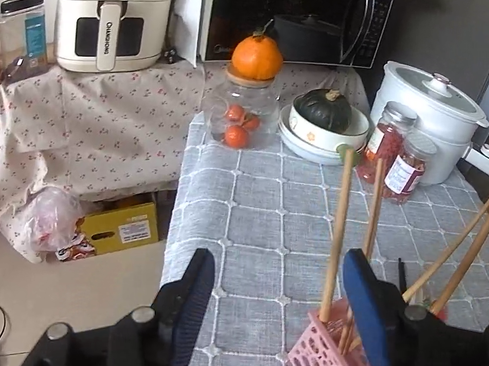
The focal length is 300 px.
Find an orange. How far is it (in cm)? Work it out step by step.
Location: (257, 58)
Edges: (233, 49), (282, 65)
Size in pixels = √((282 - 233)² + (65 - 49)²) = 52 px
True size ≈ 7.9 cm
Distance from the camera = focal length × true size / size in pixels = 300 × 7.9 / 52 = 45.6 cm
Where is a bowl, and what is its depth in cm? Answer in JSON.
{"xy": [325, 140], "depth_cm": 49.4}
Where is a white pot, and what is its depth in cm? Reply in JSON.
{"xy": [434, 117], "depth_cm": 46.2}
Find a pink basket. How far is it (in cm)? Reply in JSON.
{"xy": [330, 362], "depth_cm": 20.0}
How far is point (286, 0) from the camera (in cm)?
50.1
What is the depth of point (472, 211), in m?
0.53
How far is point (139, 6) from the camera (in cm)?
42.4
